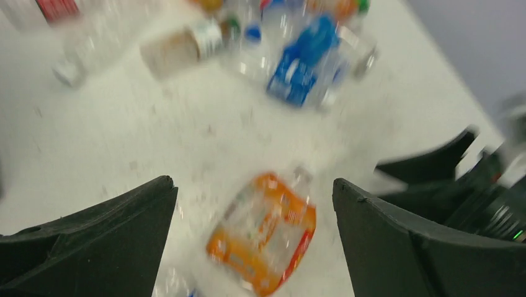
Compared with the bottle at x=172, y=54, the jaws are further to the right in the image.
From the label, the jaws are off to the right as seen in the photo.
